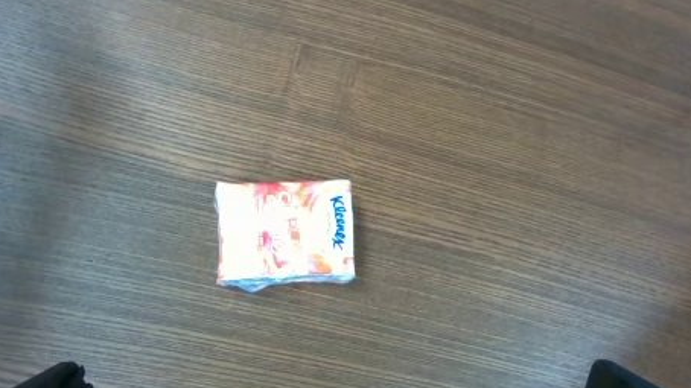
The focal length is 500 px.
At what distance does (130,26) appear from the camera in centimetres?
29.4

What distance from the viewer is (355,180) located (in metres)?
0.301

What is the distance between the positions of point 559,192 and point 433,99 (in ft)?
0.339

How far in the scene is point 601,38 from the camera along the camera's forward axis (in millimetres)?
359

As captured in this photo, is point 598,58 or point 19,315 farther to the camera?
point 598,58

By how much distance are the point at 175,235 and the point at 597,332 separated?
265 millimetres

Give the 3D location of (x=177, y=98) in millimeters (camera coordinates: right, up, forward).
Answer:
(-99, 56, 291)

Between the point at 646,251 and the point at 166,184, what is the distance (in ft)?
1.015

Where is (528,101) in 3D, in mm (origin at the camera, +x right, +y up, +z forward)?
(123, 62, 337)

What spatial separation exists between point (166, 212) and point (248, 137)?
0.064 metres

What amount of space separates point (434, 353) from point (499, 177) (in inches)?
4.70

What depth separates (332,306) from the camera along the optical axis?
282 mm

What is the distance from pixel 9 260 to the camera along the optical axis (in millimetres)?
254

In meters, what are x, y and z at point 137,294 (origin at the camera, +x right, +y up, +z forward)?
(-0.113, -0.055, 0.263)

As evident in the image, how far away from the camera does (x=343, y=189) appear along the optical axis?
0.267 m

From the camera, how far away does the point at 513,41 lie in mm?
344

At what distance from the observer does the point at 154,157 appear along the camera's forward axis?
28.1 centimetres

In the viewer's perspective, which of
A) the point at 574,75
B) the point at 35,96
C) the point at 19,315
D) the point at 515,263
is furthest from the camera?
the point at 574,75

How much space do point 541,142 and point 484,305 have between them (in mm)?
116

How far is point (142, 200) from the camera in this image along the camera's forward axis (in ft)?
0.899

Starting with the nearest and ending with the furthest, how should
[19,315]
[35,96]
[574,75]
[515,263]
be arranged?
[19,315] → [35,96] → [515,263] → [574,75]

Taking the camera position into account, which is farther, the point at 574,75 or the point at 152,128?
the point at 574,75

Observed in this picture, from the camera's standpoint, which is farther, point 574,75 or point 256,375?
point 574,75
